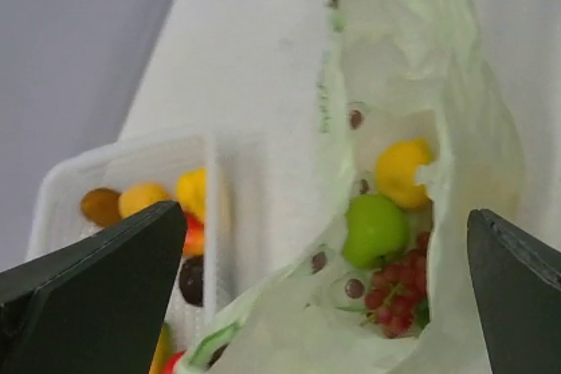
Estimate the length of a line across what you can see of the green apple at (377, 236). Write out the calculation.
Real size ≈ 7.4 cm
Endpoints: (377, 193), (377, 263)
Size in pixels = 263 - 193 = 70 px
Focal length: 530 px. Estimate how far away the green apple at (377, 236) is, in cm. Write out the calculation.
Depth = focal length · real size / size in pixels = 530 · 7.4 / 70 = 56.0 cm
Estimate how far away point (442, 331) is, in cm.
32.3
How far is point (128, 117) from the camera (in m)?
0.82
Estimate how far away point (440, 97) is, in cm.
37.7
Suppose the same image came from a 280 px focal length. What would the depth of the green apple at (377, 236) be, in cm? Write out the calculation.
Depth = focal length · real size / size in pixels = 280 · 7.4 / 70 = 29.6 cm
